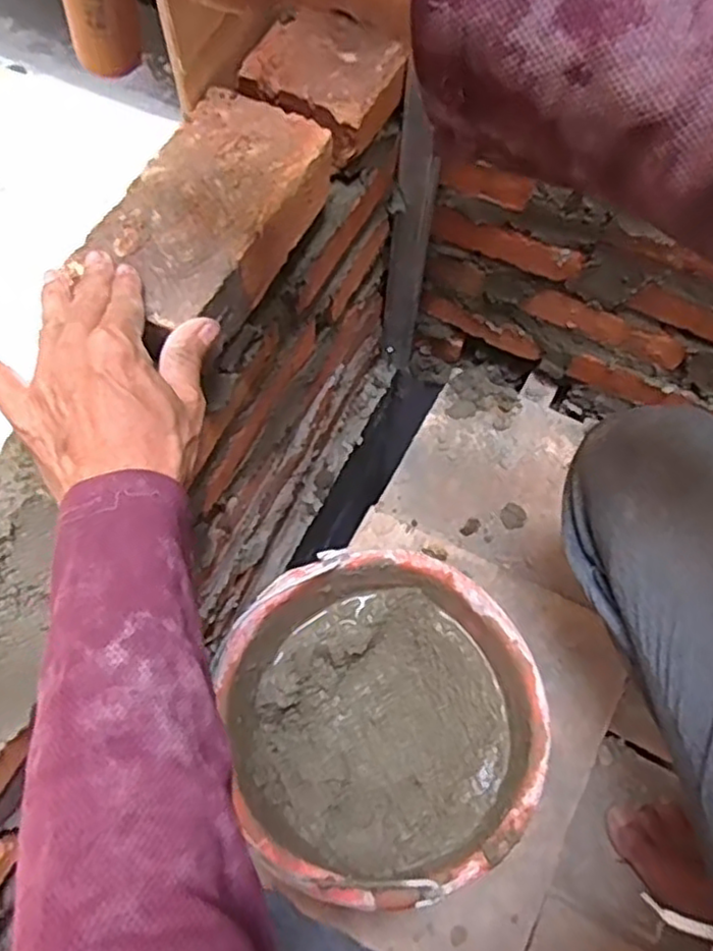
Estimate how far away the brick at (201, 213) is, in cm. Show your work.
Endpoints: (311, 120), (150, 322)
True size ~ 16.8 cm
Size in pixels = sqrt((311 - 150)**2 + (322 - 120)**2) = 258 px
Focal length ~ 690 px
Depth = focal length * true size / size in pixels = 690 * 16.8 / 258 = 44.9 cm
